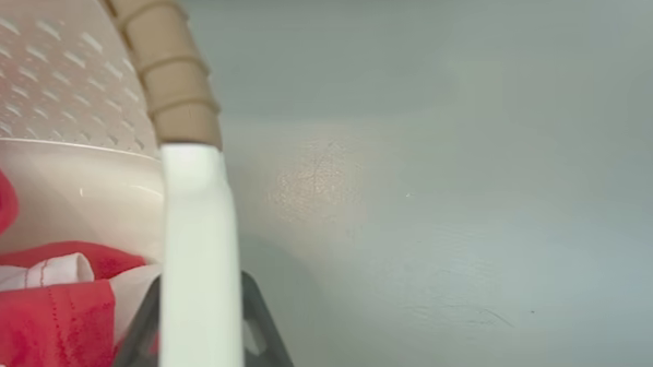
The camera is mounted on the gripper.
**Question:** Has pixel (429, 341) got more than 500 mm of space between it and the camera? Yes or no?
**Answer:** no

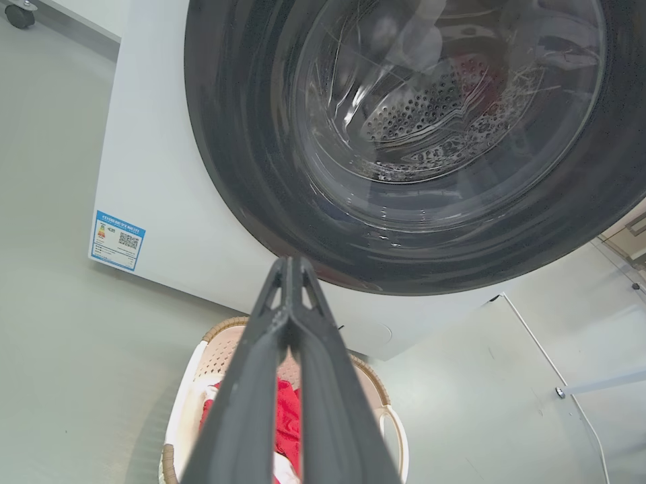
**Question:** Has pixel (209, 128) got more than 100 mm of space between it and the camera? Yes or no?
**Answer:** yes

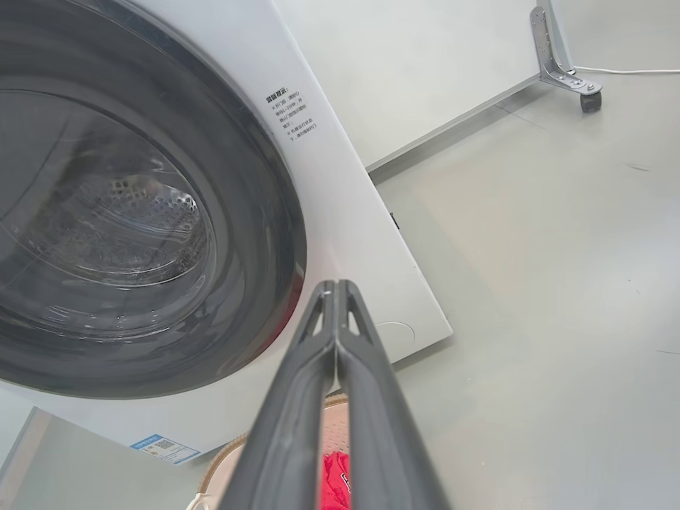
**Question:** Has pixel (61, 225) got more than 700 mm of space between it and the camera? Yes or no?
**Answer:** no

